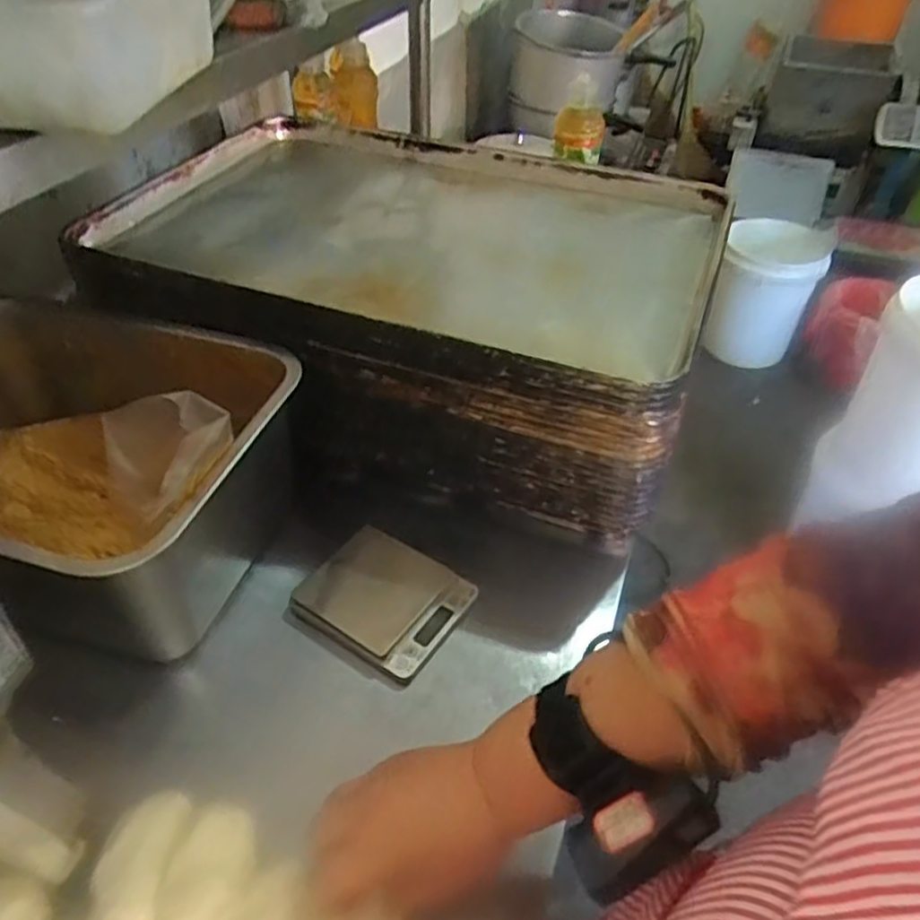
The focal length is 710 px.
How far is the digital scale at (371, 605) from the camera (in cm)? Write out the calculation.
Edge pixels: (325, 561), (445, 640)
Real size: about 12.2 cm
Size in pixels = sqrt((445 - 325)^2 + (640 - 561)^2) = 144 px
Depth = focal length * real size / size in pixels = 710 * 12.2 / 144 = 60.2 cm
